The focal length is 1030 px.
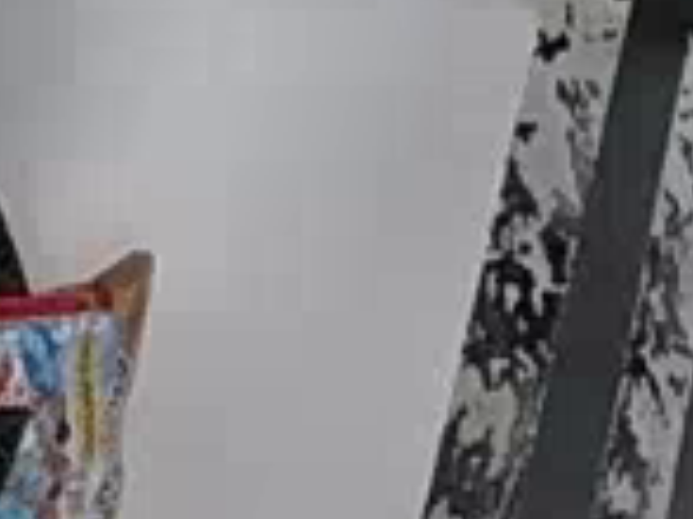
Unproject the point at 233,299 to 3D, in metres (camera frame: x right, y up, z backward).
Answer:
(-0.050, -0.018, -0.448)

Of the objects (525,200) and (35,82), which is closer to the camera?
(35,82)

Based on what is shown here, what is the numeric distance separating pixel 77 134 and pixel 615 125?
2116 mm

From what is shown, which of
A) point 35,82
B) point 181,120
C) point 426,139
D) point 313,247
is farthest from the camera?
point 426,139

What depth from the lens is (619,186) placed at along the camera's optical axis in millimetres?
2383

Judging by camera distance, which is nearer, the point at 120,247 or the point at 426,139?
the point at 120,247

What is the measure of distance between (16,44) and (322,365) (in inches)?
8.07

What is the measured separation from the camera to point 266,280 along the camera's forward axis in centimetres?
46.4

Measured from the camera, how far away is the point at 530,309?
209.0 centimetres

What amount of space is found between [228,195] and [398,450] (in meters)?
0.17

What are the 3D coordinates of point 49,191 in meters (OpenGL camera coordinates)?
(-0.110, 0.025, -0.381)

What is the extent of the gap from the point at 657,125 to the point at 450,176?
2111 mm

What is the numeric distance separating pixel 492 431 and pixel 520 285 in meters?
0.30

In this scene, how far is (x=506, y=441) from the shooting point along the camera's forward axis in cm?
201.6

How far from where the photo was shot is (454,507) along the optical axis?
74.06 inches

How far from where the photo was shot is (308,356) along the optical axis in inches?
19.06

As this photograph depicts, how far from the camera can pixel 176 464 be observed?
422mm

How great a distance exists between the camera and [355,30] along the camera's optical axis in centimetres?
51.4

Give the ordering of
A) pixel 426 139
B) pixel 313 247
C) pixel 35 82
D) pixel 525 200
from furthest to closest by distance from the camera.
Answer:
1. pixel 525 200
2. pixel 426 139
3. pixel 313 247
4. pixel 35 82

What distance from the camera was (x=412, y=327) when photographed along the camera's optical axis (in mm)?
544

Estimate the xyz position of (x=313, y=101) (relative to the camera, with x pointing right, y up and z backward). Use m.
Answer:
(-0.016, 0.074, -0.490)

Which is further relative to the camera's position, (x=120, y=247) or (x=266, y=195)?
(x=266, y=195)

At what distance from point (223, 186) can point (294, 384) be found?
0.324 ft
